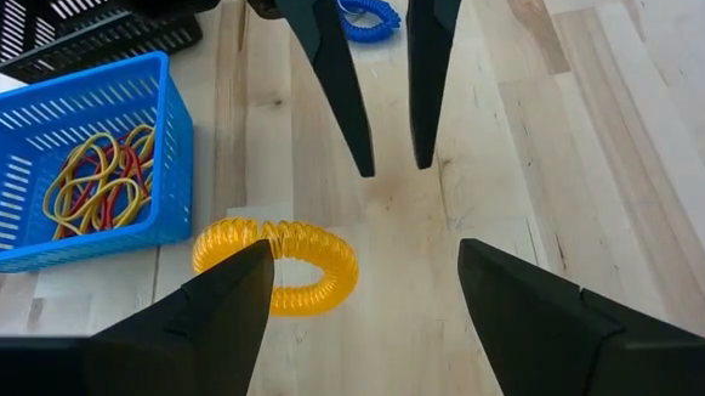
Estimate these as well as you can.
fingertips → the blue basket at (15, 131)	28 cm
the blue coil fingertip range	23 cm
